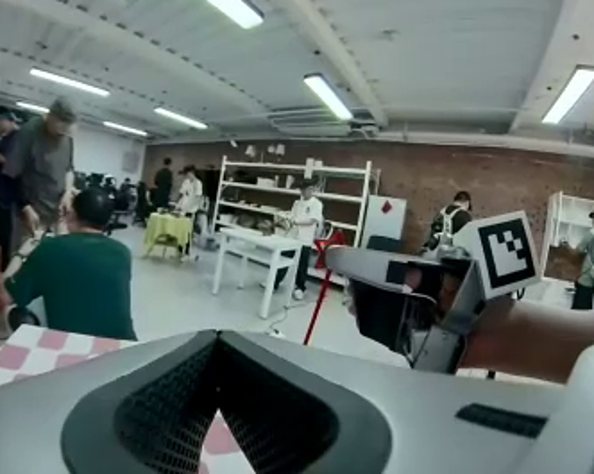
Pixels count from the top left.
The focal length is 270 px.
Check which of the point at (237, 296) and the point at (93, 151) is farther from the camera. Use a full sentence.
=> Of the point at (237, 296) and the point at (93, 151), the more remote from the camera is the point at (93, 151).
From the point at (237, 296), how far is the point at (381, 92)? Use a full sentence.
=> The Euclidean distance from the point at (237, 296) to the point at (381, 92) measures 10.7ft.
Tell me which of the point at (381, 92) and the point at (399, 151) sits nearer to the lens. Use a full sentence.
=> Looking at the point at (381, 92) and the point at (399, 151), what sits nearer the lens is the point at (381, 92).
How far is the point at (18, 59) from the point at (399, 151)? Use a full sentence.
=> Going straight from the point at (18, 59) to the point at (399, 151) covers 20.9ft.
Which is further off, the point at (337, 52) or the point at (174, 263)? Use a full sentence.
=> Of the point at (337, 52) and the point at (174, 263), the one sitting further away is the point at (174, 263).
